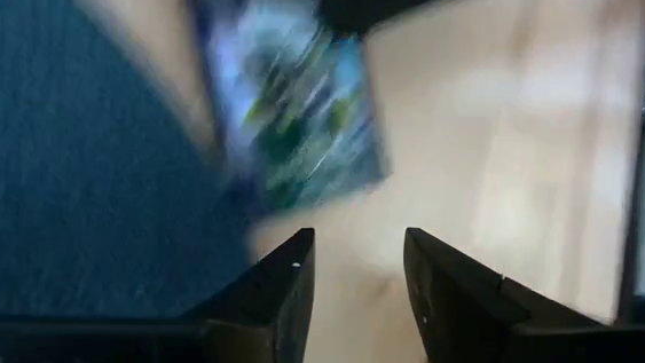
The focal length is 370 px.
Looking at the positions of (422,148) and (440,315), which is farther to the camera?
(422,148)

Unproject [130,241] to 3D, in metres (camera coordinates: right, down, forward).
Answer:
(-0.052, 0.016, 0.099)

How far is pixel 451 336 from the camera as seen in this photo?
7.5cm

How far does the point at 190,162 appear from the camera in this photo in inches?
4.27

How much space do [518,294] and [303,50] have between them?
9.9cm

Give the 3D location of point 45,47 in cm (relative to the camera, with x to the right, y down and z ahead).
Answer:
(-6.8, -3.3, 8.8)

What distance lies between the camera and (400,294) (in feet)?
0.520

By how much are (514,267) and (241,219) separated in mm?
167

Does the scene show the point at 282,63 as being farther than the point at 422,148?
No

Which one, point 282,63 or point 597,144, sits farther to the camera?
point 597,144

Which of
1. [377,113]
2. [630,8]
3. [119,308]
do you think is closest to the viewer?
[119,308]

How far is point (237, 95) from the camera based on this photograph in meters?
0.115

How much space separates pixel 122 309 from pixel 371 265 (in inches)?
3.54

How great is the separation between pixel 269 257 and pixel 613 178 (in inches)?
12.54

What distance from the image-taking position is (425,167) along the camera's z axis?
169 mm

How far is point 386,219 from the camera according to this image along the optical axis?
154mm

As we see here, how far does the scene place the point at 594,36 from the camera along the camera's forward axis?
0.277 m

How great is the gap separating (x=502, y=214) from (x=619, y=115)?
187 millimetres

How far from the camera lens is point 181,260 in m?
0.106

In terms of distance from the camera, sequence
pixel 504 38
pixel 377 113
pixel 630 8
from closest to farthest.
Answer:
1. pixel 377 113
2. pixel 504 38
3. pixel 630 8

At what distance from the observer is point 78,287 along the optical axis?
0.301 feet

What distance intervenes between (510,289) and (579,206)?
236 millimetres

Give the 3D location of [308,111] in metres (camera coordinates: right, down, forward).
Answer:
(-0.005, -0.024, 0.130)
